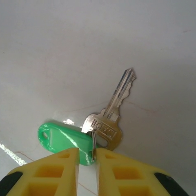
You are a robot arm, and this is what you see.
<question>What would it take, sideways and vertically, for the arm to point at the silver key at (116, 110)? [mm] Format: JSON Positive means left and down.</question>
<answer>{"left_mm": -17, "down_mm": -23}</answer>
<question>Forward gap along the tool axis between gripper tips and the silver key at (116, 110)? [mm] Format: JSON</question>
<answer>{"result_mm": 12}</answer>
